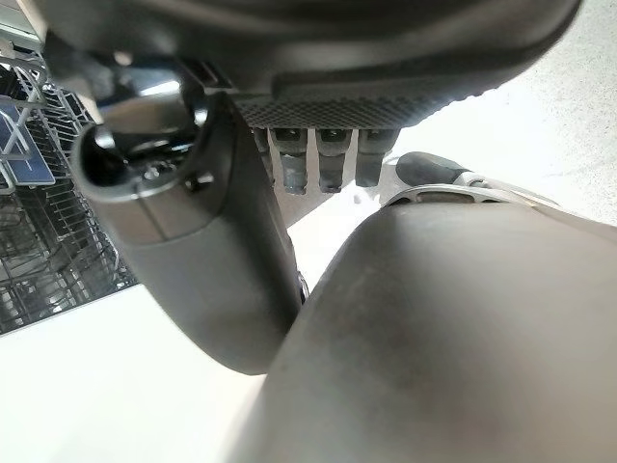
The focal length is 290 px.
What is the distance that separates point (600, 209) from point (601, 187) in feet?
0.129

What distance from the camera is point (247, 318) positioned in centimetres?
7.2

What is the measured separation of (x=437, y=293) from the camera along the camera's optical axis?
0.240 ft

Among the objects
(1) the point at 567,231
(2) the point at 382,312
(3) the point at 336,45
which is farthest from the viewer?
(1) the point at 567,231

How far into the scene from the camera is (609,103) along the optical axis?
489 millimetres

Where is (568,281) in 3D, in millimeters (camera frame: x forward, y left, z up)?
(73, -65, -10)

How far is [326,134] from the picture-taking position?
0.128 meters

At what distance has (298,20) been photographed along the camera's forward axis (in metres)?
0.042

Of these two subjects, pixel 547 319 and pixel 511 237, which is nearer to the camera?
pixel 547 319

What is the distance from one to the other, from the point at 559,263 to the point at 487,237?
19 millimetres

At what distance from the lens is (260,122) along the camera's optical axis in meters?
0.081

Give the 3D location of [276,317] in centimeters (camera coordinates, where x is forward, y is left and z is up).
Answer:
(7.6, 0.8, -2.0)

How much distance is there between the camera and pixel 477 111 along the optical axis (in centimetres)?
56.0

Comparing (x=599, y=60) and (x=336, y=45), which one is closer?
(x=336, y=45)

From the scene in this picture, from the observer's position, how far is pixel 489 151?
0.563 metres

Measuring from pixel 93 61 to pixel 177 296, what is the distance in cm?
4.5

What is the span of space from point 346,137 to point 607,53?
2.170 feet
